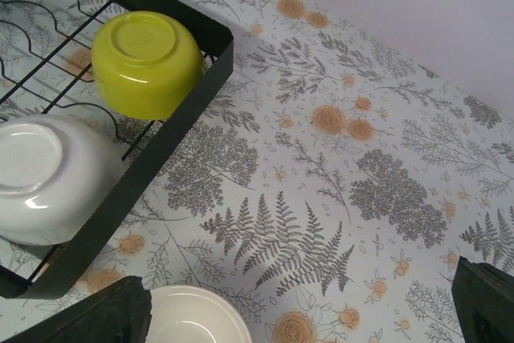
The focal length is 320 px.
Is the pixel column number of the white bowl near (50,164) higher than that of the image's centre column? no
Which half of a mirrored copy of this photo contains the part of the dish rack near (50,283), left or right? right
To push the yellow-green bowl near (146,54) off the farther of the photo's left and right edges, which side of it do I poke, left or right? left
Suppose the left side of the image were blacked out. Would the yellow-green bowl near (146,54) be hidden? yes
